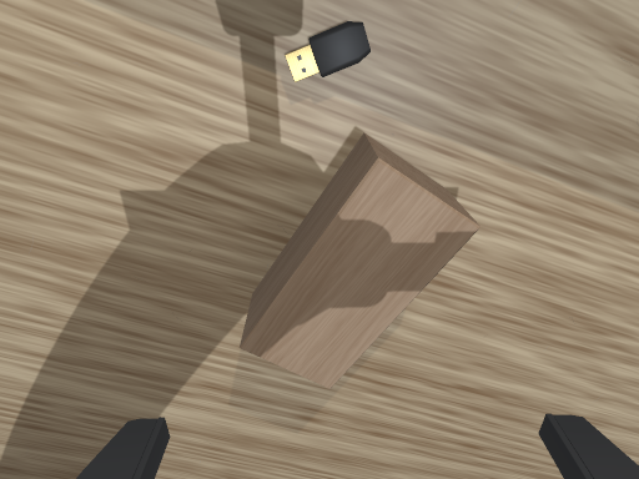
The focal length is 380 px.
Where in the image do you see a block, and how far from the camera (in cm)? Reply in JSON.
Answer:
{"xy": [353, 265], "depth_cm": 16.7}

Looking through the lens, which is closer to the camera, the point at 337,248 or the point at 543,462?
the point at 337,248

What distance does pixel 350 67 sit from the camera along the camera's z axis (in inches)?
6.90

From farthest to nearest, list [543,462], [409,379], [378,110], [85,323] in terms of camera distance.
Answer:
[543,462]
[409,379]
[85,323]
[378,110]

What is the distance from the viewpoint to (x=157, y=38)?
16.9 centimetres

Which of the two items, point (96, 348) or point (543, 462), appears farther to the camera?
point (543, 462)

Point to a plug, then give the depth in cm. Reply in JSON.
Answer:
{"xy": [330, 51], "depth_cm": 16.5}

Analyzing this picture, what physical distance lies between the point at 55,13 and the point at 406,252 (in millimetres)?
182

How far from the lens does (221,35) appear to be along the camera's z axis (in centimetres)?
16.9

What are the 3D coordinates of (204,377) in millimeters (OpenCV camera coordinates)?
(-79, 95, 263)

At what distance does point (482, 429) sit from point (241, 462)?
190 millimetres

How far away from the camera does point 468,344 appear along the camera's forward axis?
25.3 cm

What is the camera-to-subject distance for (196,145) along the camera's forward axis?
0.624ft

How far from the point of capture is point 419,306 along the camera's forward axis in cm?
23.8

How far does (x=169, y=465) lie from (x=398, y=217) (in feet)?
0.942

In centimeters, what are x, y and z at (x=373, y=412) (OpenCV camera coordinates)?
(4.0, 12.7, 28.2)

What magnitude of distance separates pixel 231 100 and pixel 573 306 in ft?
0.772

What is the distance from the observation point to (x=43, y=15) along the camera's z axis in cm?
16.4

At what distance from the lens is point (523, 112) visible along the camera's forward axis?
0.185 metres
